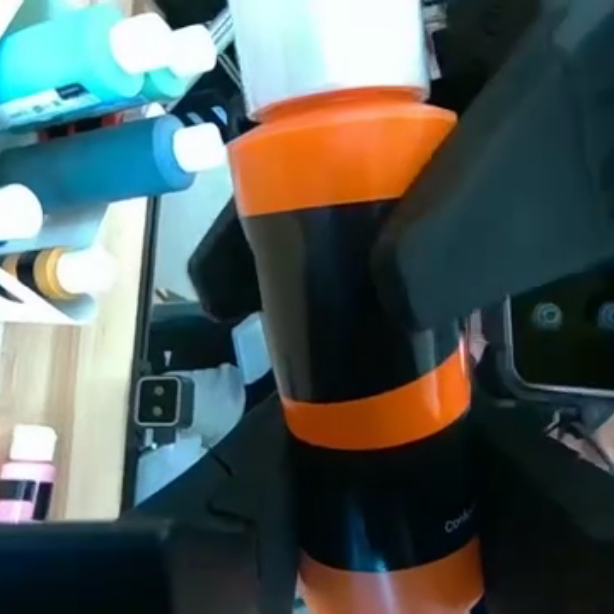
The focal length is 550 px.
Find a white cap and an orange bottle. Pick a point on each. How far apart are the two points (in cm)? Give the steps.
White cap: at (316, 45), depth ≈ 6.9 cm
Orange bottle: at (374, 377), depth ≈ 7.5 cm
Offset in the image plane ≈ 4.3 cm
Depth offset = 7.5 - 6.9 = 0.6 cm
Total distance = sqrt(offset in the image plane^2 + depth offset^2) = sqrt(4.3^2 + 0.6^2) = 4.3 cm
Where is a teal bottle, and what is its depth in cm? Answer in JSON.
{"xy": [70, 65], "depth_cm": 29.8}
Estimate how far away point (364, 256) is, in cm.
7.2
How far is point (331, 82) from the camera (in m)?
0.070
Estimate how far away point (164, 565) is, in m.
0.036
